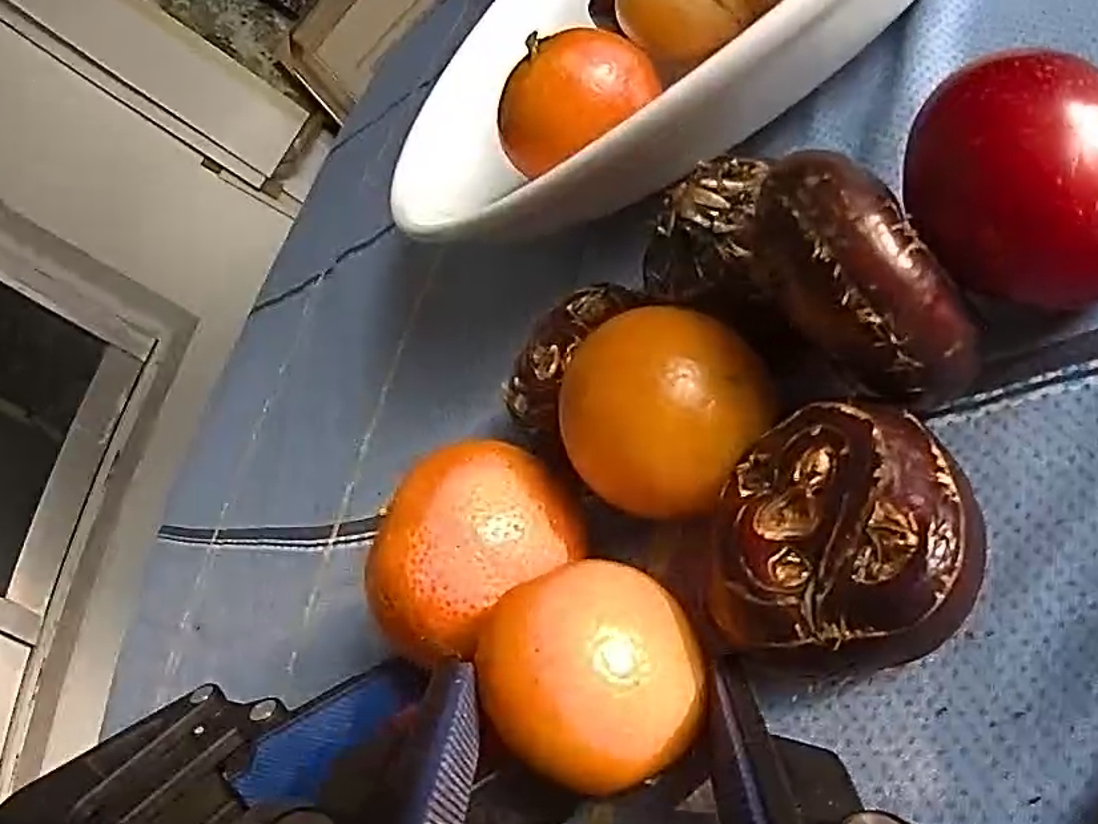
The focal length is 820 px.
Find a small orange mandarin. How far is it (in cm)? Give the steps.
Position in the image: (590, 672)
Edges: (544, 575), (640, 783)
Apparent size = √((640 - 544)² + (783 - 575)²) = 229 px
Physical size ≈ 3.4 cm
Distance = focal length × physical size / apparent size = 820 × 3.4 / 229 = 12.2 cm
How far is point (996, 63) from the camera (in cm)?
9.4
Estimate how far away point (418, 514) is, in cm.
14.1
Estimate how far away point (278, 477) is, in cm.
35.2
